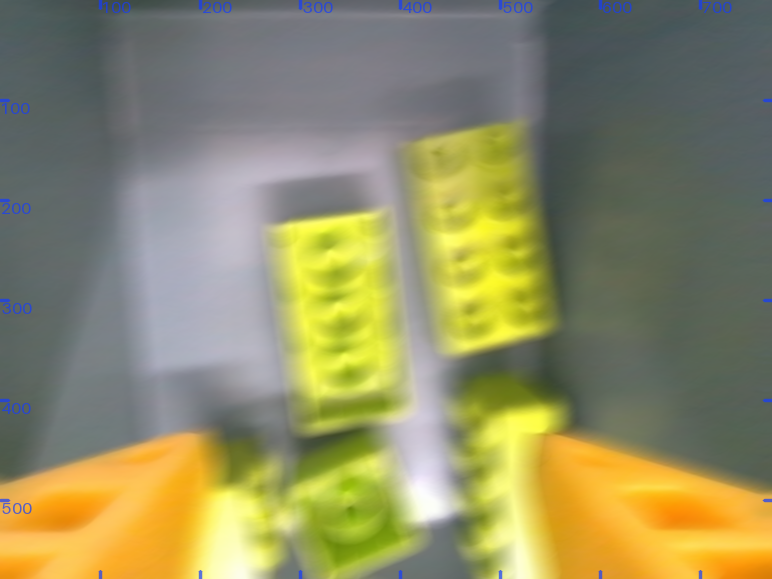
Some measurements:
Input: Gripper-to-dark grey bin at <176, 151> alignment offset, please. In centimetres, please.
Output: left: 5.9, up: 3.7
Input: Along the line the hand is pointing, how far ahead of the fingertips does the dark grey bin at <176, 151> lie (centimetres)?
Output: 8.5
